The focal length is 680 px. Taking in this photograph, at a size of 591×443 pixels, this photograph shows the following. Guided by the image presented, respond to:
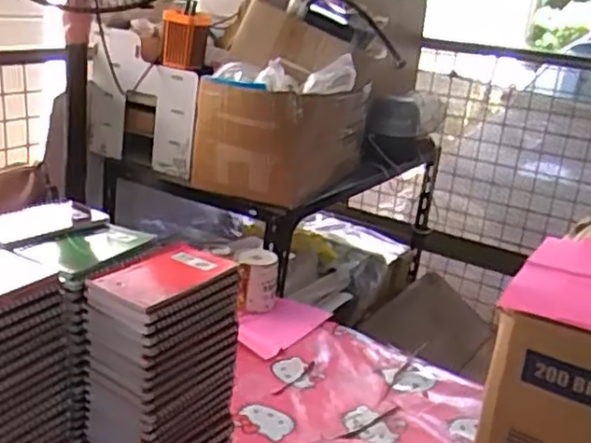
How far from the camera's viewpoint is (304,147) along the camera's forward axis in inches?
48.14

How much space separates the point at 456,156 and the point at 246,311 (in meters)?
0.957

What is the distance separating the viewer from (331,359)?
3.570ft

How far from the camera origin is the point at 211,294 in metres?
0.658

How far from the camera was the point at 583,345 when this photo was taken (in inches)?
23.94

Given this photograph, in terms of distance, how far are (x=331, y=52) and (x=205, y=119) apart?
0.876ft

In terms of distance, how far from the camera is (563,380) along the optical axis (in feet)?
2.049

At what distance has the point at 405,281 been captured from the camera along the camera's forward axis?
1879 millimetres

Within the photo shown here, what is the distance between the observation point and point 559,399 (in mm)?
634

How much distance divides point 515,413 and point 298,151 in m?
0.677

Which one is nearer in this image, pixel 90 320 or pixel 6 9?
pixel 90 320

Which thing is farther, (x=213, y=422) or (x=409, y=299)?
(x=409, y=299)

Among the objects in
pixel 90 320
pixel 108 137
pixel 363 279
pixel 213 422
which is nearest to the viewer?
pixel 90 320

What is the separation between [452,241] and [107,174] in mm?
1010

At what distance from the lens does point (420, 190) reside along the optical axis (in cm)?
198.1

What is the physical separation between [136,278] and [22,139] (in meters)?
0.797

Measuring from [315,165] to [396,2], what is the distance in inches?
26.14

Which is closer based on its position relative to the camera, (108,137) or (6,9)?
(108,137)

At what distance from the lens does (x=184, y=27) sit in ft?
4.325

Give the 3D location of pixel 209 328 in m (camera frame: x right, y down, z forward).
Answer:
(-0.085, 0.106, 0.669)

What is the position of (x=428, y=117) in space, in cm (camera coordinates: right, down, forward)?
(34.0, -26.9, 177.5)

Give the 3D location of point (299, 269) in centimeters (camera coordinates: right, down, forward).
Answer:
(0.8, 10.4, 148.9)

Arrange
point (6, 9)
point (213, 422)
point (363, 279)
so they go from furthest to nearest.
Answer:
point (6, 9) > point (363, 279) > point (213, 422)
